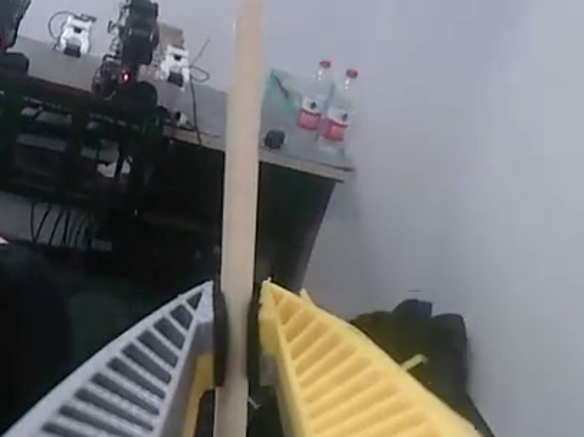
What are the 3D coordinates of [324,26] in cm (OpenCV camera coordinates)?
(10.3, -61.2, 206.0)

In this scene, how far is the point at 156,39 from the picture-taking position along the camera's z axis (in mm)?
1286

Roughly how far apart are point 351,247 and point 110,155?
32.26 inches

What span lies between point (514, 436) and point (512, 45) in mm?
902

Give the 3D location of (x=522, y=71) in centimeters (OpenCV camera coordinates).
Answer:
(53.4, -34.1, 150.1)

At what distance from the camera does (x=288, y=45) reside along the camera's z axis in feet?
6.72

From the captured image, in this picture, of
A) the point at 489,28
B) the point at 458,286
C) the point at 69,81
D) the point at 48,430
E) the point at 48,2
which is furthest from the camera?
the point at 48,2

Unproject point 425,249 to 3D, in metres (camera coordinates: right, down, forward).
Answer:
(0.333, 0.077, 1.636)

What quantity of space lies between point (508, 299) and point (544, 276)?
0.322 ft

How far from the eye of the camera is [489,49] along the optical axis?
165.1 cm

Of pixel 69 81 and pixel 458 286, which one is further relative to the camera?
pixel 458 286

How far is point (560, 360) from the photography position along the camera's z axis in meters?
1.14

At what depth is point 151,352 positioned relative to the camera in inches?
4.15

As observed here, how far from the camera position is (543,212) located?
130.0 centimetres

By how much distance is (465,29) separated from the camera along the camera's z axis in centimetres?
176.9

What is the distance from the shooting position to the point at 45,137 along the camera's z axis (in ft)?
4.42

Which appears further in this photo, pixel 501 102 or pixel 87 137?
pixel 501 102

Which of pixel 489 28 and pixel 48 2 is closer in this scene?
pixel 489 28

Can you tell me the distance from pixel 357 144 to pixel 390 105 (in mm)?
179

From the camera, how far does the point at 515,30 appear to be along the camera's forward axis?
5.178 feet

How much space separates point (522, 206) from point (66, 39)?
3.655 ft

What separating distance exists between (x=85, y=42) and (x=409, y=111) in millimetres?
908

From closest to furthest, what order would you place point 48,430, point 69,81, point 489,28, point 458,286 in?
point 48,430 → point 69,81 → point 458,286 → point 489,28
